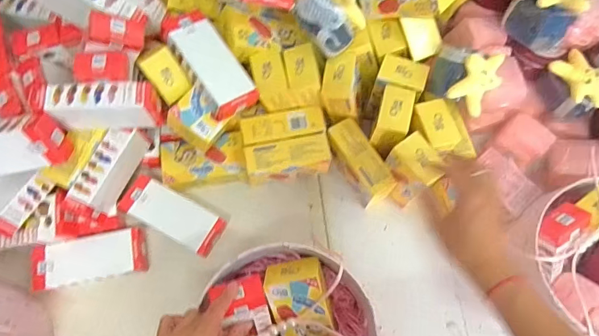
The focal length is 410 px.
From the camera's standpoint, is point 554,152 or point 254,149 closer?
point 254,149

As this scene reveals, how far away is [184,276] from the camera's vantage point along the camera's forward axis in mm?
664

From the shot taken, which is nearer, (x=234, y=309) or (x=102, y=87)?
(x=234, y=309)

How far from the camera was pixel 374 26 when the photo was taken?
653mm

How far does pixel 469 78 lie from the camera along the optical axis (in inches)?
22.07

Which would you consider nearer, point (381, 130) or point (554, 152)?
point (381, 130)

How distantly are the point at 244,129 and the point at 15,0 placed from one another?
0.409 m

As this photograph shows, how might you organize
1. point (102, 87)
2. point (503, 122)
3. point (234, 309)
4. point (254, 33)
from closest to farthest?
point (234, 309) → point (102, 87) → point (254, 33) → point (503, 122)

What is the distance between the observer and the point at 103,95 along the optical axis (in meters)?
0.549

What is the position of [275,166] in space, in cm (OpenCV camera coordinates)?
(-3.7, -0.2, 63.6)

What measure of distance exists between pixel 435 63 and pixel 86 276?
24.22 inches

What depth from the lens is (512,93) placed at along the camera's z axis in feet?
2.155

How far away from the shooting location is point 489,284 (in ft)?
1.360

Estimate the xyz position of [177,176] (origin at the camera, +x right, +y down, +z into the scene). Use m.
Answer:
(-0.194, 0.014, 0.648)

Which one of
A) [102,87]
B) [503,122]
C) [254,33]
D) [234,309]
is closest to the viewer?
[234,309]

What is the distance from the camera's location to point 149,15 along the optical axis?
0.607m

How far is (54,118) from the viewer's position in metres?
0.555

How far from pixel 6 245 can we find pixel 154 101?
314 millimetres

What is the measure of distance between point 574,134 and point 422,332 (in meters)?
0.425

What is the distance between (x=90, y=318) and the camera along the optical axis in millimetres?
613

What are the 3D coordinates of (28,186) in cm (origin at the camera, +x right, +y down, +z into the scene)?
(-38.9, 2.7, 58.6)

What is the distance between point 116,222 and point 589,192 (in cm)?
70.0

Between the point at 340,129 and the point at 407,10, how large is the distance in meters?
0.195
